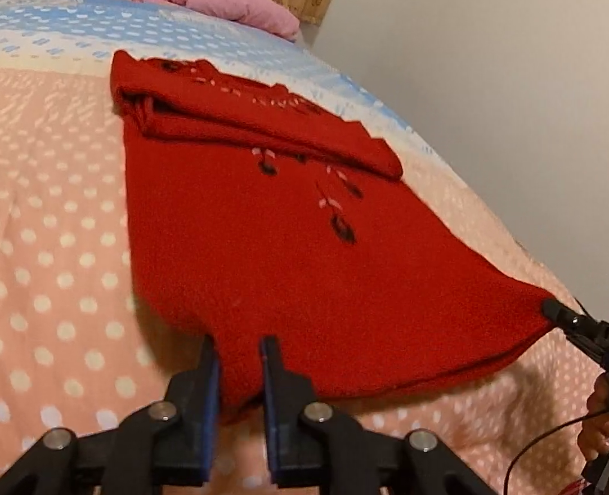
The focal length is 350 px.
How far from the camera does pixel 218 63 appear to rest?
0.533 metres

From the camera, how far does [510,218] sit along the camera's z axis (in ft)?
4.345

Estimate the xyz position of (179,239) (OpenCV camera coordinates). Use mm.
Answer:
(-73, -5, 194)

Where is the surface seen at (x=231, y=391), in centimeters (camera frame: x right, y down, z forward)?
(-2.3, 4.7, 10.4)

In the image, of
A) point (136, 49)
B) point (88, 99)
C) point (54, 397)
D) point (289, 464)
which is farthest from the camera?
point (136, 49)

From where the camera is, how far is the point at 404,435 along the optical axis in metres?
0.196

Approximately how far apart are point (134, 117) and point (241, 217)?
0.488ft

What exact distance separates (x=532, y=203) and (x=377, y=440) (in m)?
1.525

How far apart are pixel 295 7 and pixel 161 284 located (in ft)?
6.545

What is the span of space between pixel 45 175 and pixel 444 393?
0.329 meters

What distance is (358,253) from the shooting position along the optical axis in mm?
273

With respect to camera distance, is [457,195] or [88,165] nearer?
[88,165]

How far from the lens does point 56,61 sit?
0.315 m

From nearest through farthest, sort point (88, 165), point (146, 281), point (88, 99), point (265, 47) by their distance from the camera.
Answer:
1. point (146, 281)
2. point (88, 165)
3. point (88, 99)
4. point (265, 47)

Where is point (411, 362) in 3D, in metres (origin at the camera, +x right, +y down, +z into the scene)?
(0.073, 0.074, 0.211)

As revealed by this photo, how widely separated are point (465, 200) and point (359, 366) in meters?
0.538

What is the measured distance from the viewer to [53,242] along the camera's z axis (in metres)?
0.151

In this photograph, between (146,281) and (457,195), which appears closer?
(146,281)

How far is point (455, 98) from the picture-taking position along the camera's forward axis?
155.3 centimetres

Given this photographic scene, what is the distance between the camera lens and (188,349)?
0.508ft

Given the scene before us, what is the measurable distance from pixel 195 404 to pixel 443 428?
8.52 inches

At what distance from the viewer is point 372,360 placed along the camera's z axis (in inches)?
7.79
